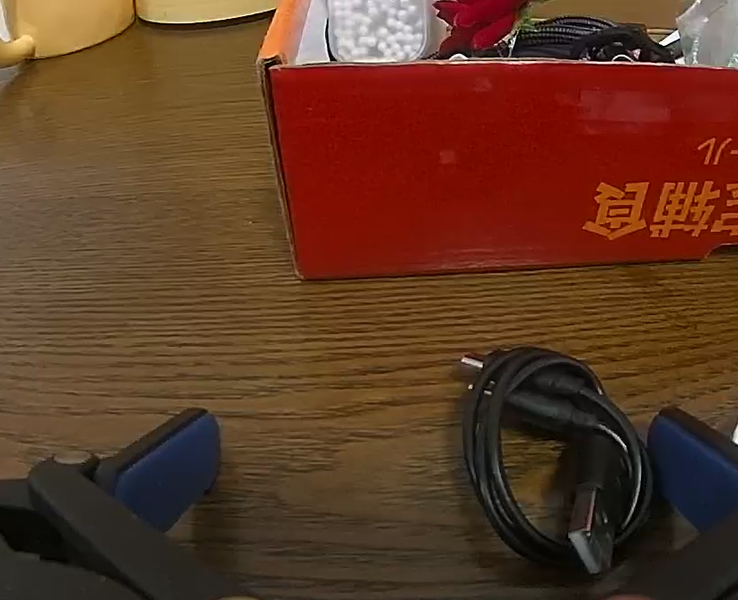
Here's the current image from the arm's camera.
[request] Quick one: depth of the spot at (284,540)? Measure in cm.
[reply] 14.4 centimetres
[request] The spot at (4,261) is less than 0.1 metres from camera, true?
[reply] nope
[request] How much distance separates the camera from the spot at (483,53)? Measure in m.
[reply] 0.237 metres
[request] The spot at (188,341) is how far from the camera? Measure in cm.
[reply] 19.2 centimetres
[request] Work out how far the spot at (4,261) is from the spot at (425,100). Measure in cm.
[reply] 17.2 centimetres
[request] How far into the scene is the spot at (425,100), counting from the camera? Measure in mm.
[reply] 162 millimetres
